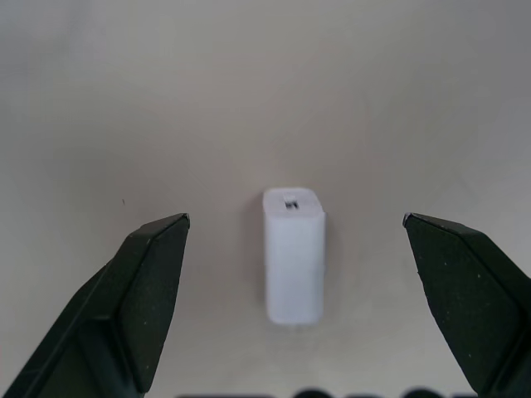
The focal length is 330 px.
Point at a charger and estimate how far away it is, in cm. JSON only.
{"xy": [294, 256], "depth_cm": 12.0}
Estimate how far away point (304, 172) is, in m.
0.139
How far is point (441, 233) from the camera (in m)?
0.083
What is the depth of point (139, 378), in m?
0.066
